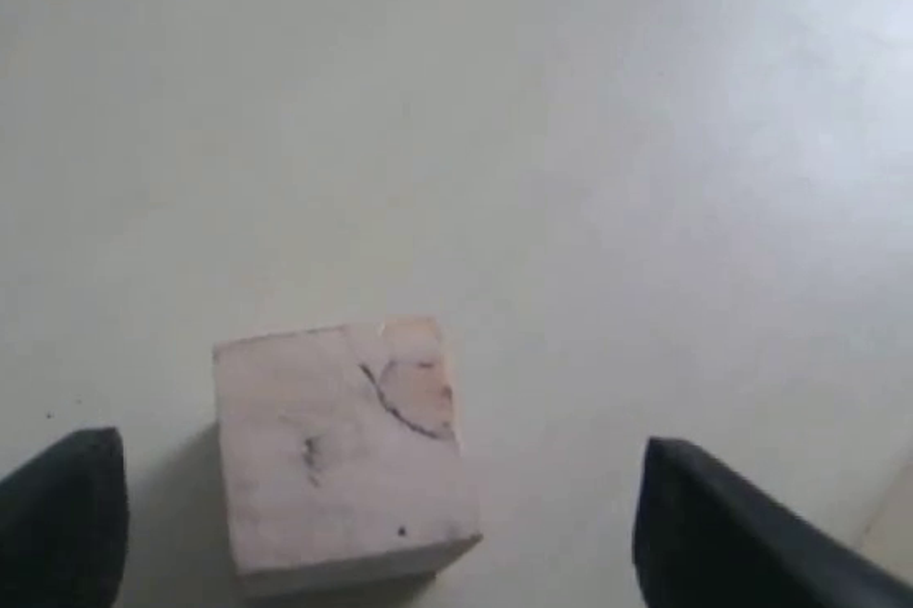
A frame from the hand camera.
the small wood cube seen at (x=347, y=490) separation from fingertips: 0.8 cm
